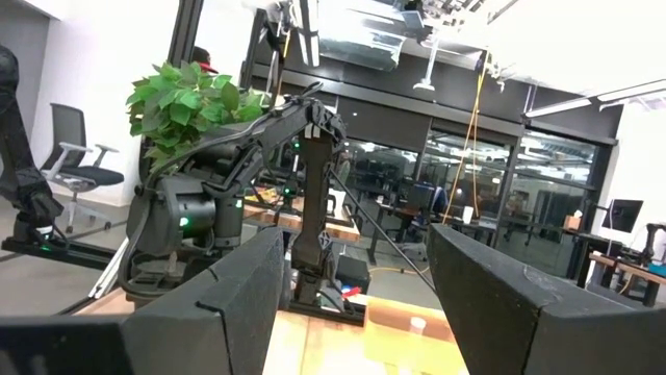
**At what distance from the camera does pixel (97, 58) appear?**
I'd say 3620 mm.

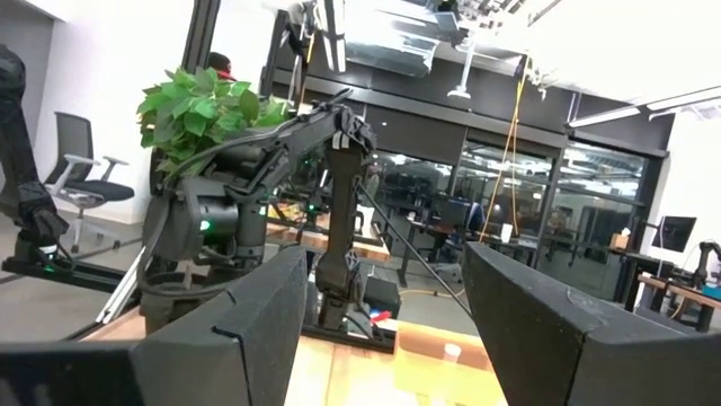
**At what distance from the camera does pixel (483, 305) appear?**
I'd say 92 mm.

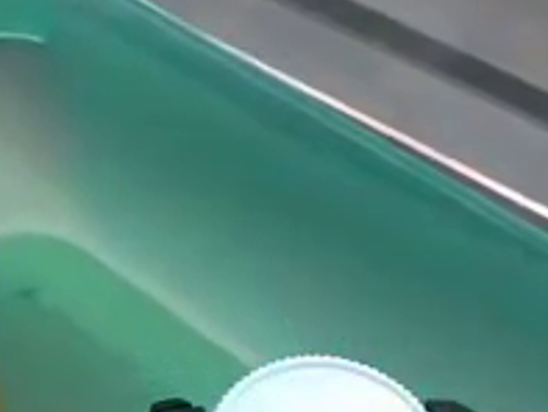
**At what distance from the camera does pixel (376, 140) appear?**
I'd say 142 mm.

